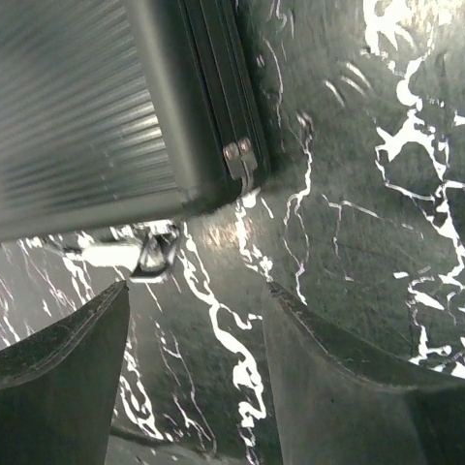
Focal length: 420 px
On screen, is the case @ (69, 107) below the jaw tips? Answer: No
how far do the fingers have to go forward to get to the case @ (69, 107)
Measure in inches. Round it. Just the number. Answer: 4
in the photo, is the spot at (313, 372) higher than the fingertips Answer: No
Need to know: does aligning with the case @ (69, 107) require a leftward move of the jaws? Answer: Yes
